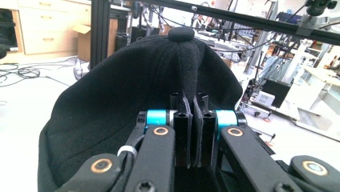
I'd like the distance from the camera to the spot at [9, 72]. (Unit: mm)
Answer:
1894
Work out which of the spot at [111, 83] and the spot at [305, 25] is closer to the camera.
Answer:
spot at [111, 83]
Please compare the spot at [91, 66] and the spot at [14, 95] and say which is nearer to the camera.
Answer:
spot at [91, 66]
